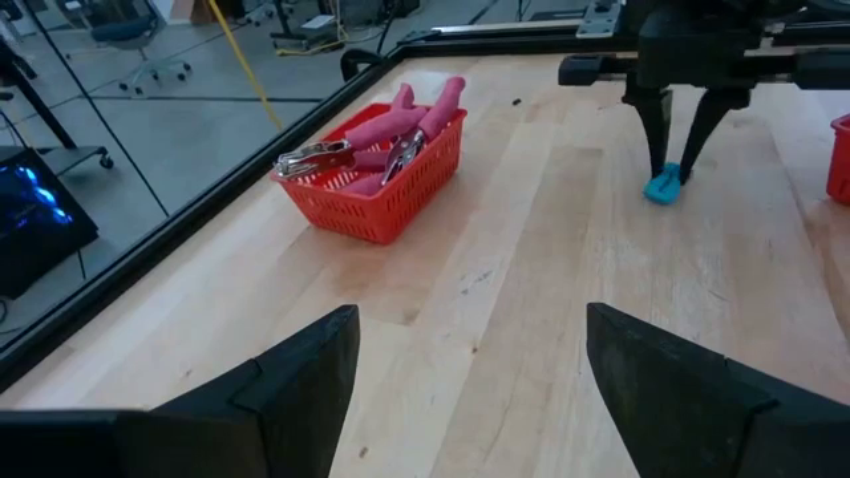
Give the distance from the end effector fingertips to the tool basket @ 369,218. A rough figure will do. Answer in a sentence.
Measured at the fingertips, my distance to the tool basket @ 369,218 is 23cm.
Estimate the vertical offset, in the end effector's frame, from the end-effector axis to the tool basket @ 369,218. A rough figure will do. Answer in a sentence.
The gripper's vertical error to the tool basket @ 369,218, expressed in its own frame, is 4cm down.
